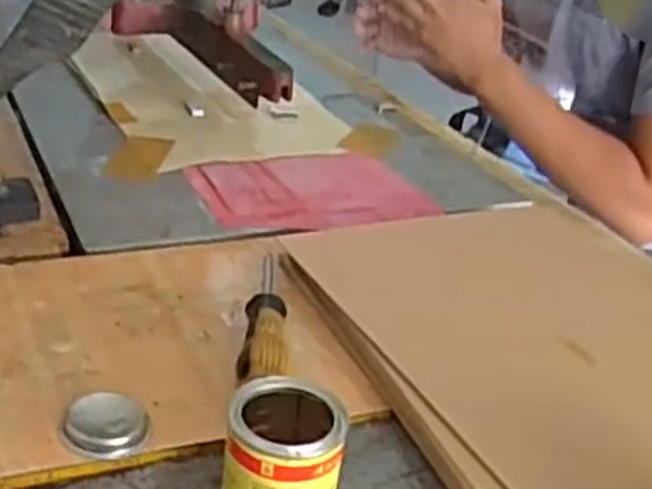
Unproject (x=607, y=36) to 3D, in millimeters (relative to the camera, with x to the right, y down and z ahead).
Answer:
(331, -247, 1135)

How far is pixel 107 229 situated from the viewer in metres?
0.688

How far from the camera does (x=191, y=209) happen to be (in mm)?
734

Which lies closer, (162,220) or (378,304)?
(378,304)

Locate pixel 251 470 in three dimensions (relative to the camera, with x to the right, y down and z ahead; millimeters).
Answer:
(-35, 106, 420)

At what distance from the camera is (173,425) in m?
0.490

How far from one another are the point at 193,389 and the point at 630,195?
70.0 cm

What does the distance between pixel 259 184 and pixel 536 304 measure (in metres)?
0.280

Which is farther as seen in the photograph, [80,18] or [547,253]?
[80,18]

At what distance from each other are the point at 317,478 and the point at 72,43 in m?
0.474

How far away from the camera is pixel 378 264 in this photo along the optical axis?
0.645m

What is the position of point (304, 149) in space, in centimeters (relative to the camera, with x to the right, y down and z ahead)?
(-2.1, -9.2, 88.0)

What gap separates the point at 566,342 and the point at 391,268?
12.6cm

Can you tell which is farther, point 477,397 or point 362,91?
point 362,91

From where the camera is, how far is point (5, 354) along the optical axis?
523 millimetres

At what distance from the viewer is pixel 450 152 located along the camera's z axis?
902 millimetres

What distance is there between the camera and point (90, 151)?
819 mm

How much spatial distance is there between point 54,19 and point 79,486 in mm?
448

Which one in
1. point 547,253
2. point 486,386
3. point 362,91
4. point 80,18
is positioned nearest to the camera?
point 486,386

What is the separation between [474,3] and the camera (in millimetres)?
1134

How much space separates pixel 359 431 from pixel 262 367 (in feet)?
0.220

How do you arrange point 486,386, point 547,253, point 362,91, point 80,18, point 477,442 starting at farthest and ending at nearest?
point 362,91 > point 80,18 > point 547,253 > point 486,386 > point 477,442

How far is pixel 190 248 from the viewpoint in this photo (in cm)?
67.1
